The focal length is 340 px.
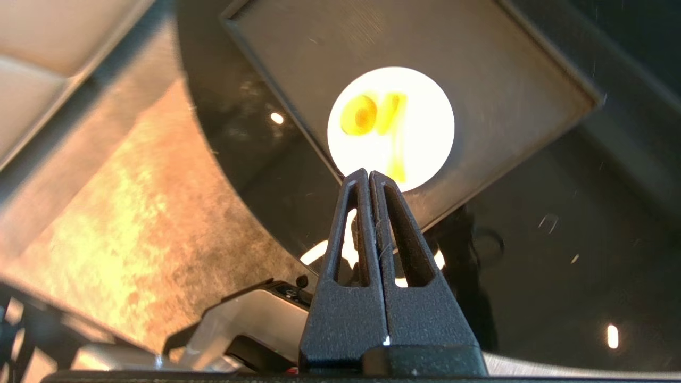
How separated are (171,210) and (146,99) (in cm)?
34.6

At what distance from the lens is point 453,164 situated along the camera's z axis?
347mm

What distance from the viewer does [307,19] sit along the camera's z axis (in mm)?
399

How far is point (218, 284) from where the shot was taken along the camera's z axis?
942 millimetres

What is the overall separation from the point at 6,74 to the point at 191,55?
2.275 feet

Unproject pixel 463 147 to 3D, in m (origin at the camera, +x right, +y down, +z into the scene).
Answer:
(0.121, -0.046, 0.344)

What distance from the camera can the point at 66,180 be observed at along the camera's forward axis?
3.689 feet

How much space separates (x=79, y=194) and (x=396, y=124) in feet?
3.930

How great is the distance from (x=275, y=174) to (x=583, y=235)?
1.068 feet

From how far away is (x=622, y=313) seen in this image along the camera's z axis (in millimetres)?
306

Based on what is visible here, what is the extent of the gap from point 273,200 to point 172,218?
71.4 centimetres

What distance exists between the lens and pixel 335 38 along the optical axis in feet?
1.274

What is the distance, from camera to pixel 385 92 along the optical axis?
33.4cm

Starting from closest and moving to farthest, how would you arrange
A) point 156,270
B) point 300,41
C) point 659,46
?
point 659,46 < point 300,41 < point 156,270

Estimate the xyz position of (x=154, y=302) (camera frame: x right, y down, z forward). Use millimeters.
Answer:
(-562, 325, 1007)

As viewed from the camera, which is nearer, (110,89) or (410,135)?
(410,135)

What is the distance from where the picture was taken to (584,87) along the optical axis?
1.020ft

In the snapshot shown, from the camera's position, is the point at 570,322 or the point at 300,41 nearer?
the point at 570,322

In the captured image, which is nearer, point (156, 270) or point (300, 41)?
point (300, 41)

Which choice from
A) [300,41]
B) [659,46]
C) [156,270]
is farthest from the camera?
[156,270]

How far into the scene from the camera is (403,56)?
1.192 ft

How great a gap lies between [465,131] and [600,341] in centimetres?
23.1

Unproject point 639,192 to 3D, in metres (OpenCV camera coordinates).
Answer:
(0.267, -0.001, 0.304)
